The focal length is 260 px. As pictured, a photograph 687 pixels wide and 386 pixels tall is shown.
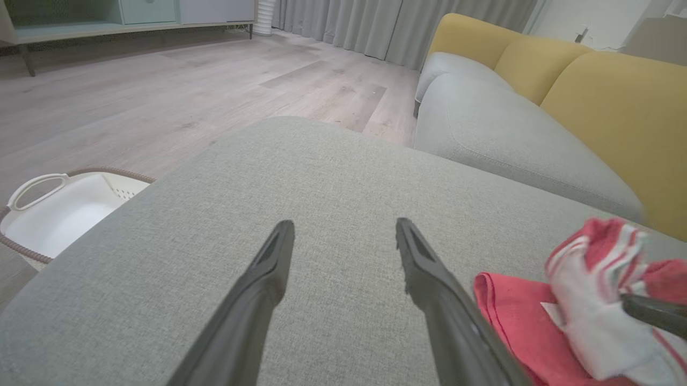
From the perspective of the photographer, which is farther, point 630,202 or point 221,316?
point 630,202

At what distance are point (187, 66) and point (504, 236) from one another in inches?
79.47

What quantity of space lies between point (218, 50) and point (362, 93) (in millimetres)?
1224

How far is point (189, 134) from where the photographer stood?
1032 millimetres

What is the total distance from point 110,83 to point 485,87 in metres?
1.830

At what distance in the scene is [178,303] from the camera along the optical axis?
18.5cm

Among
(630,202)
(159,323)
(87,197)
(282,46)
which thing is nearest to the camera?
(159,323)

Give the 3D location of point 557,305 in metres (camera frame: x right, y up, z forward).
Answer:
(0.181, -0.085, 0.214)

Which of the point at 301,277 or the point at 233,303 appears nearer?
the point at 233,303

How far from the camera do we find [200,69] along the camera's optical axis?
1636mm

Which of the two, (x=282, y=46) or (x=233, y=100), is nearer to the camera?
(x=233, y=100)

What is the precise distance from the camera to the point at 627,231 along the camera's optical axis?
179 mm

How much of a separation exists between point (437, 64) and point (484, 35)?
0.965 meters

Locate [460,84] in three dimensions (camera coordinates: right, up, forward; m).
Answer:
(0.546, 0.559, 1.204)

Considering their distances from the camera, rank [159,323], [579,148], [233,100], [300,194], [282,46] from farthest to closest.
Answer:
[282,46], [233,100], [579,148], [300,194], [159,323]

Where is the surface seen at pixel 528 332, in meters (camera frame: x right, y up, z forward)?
(0.145, -0.100, 0.199)

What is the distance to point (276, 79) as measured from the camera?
180.8 cm

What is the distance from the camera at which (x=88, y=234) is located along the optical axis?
0.225m

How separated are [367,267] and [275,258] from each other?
161 mm

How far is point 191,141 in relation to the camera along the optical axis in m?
0.994

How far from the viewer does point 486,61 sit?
2394 millimetres

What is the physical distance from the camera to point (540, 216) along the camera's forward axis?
356 millimetres

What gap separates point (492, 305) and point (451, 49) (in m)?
2.898
